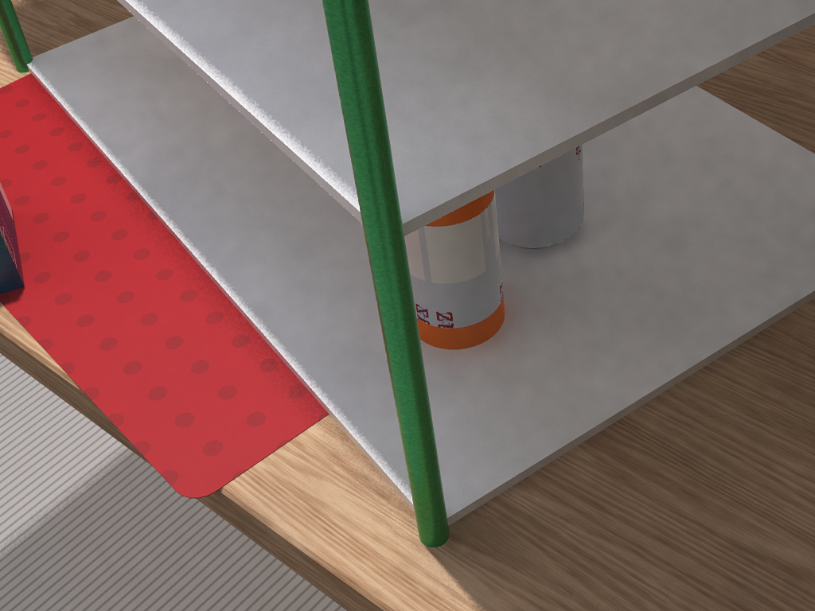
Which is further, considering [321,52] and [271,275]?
[271,275]

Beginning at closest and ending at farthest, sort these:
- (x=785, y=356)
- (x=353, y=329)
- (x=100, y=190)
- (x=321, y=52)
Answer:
(x=321, y=52), (x=785, y=356), (x=353, y=329), (x=100, y=190)

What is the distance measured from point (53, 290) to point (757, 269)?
0.381 m

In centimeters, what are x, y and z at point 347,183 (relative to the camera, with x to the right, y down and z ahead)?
(-2.2, -4.4, 43.8)

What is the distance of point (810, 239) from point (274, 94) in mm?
305

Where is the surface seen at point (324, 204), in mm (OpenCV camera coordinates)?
(-48, -58, 702)

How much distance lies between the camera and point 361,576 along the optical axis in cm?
52.0

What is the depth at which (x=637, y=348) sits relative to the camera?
0.591 metres

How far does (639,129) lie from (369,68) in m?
0.386

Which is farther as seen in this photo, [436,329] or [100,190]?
[100,190]

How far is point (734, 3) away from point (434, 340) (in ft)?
0.702

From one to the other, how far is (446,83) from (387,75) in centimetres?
2.6

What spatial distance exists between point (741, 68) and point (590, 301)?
9.34 inches

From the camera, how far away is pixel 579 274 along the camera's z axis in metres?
0.635

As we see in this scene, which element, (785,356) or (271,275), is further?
(271,275)

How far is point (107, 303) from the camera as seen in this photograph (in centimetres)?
66.9

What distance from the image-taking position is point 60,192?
750mm

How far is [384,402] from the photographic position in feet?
1.918

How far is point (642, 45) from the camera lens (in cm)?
48.2

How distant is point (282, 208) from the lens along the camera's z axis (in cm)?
70.5

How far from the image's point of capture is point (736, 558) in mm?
505

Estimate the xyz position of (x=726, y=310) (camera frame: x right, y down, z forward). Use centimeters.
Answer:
(15.7, 0.3, 60.3)

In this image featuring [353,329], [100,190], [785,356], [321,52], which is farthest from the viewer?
[100,190]
